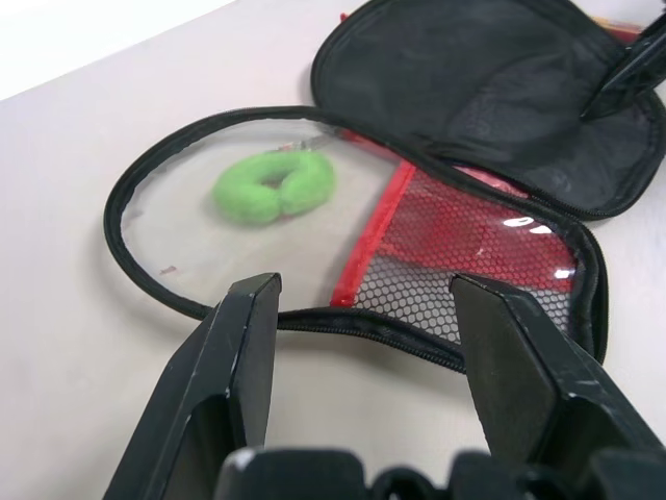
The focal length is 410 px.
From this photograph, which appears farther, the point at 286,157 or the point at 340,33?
the point at 340,33

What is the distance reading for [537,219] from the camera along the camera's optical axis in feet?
0.745

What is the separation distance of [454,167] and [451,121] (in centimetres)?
5.2

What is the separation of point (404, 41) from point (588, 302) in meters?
0.250

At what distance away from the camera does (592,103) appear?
278 mm

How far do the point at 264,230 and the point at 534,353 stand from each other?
7.06 inches

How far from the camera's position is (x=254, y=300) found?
7.9 centimetres

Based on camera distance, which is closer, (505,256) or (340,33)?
(505,256)

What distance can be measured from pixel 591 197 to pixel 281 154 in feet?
0.611

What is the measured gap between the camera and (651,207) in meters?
0.244

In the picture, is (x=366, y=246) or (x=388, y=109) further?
(x=388, y=109)

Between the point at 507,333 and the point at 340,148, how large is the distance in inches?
8.76

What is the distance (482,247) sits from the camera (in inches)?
8.45

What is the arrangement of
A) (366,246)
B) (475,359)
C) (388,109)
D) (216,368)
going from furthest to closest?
(388,109), (366,246), (475,359), (216,368)

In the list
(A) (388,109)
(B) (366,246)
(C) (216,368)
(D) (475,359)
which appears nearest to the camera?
(C) (216,368)

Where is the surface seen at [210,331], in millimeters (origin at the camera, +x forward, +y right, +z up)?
(72, -21, -14)

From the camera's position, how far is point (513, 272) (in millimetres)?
206

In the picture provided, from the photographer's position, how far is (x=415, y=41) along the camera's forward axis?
333 millimetres

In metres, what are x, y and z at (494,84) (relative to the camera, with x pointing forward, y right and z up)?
(0.300, 0.118, 0.123)

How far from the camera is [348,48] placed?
0.337 meters

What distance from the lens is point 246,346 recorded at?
0.225 feet

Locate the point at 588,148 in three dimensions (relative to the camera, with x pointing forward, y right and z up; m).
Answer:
(0.264, 0.165, 0.067)
